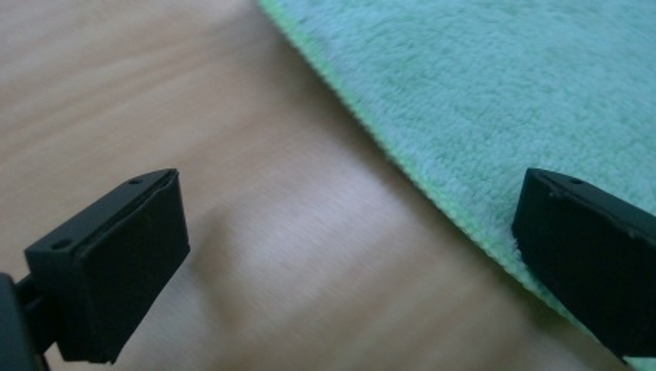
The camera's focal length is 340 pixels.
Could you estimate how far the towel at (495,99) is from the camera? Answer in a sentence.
The towel at (495,99) appears at a camera distance of 103 mm.
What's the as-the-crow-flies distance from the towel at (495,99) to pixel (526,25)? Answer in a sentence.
In the real scene, the towel at (495,99) and pixel (526,25) are separated by 37 mm, point to point.
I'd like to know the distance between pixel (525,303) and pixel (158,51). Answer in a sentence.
The actual distance between pixel (525,303) and pixel (158,51) is close to 153 mm.
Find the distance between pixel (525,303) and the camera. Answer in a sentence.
The depth of pixel (525,303) is 92 mm.
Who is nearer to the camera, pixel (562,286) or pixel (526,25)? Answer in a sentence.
Comparing how far pixel (562,286) and pixel (526,25) are from the camera, the nearer is pixel (562,286).
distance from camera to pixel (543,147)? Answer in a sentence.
Pixel (543,147) lies at roughly 98 mm from the camera.
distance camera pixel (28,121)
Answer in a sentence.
Pixel (28,121) is at a depth of 122 mm.
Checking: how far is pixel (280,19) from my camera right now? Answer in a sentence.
Pixel (280,19) appears at a camera distance of 119 mm.
